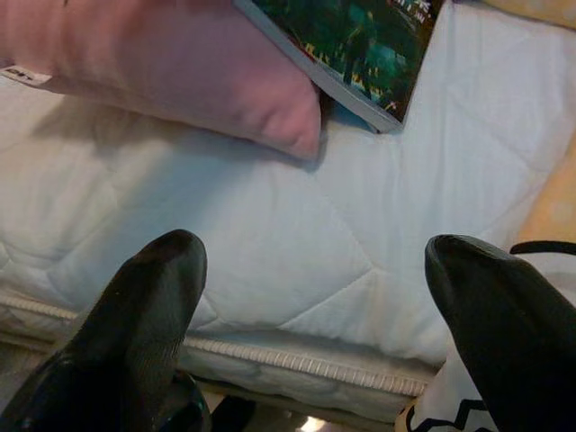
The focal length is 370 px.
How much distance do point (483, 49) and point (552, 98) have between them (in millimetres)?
64

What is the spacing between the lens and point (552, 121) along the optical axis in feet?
0.732

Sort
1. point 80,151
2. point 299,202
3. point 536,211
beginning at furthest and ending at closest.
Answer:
point 80,151 → point 299,202 → point 536,211

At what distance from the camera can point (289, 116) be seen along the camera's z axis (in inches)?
9.28

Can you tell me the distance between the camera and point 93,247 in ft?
0.914

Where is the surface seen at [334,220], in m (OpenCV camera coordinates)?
(0.032, 0.005, 0.239)

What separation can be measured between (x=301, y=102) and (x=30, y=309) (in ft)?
0.973

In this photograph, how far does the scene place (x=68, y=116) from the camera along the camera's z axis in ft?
1.111

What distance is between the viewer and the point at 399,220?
230mm

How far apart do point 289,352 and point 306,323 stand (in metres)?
0.042

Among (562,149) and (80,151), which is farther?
(80,151)

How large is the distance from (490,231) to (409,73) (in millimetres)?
128

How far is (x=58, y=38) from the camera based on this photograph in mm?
233

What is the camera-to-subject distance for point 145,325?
0.065 m

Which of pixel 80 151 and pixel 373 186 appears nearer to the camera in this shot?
pixel 373 186

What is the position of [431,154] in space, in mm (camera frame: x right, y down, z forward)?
(96, -39, 237)

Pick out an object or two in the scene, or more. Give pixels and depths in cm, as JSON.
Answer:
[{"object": "bed", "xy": [271, 225], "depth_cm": 24.8}]

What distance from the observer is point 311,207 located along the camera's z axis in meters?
0.245
